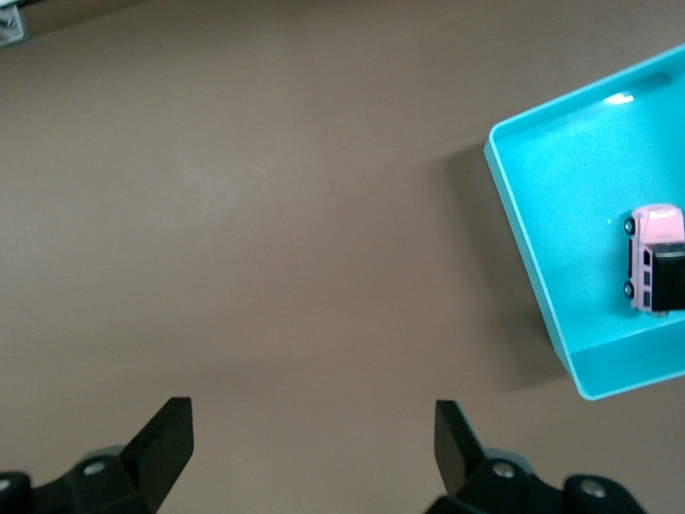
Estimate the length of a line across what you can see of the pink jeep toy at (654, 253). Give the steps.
True size: about 12.9 cm
Opposite edges: (654, 205), (654, 313)
Size in the image = 313 - 205 = 108 px
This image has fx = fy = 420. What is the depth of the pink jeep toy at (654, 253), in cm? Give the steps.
Depth = focal length * true size / size in the image = 420 * 12.9 / 108 = 50.2 cm
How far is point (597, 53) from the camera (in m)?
0.494
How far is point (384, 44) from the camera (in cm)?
52.9
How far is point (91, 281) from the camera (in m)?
0.642
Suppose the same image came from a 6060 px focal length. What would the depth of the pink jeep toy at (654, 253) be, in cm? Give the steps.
Depth = focal length * true size / size in the image = 6060 * 12.9 / 108 = 723.8 cm
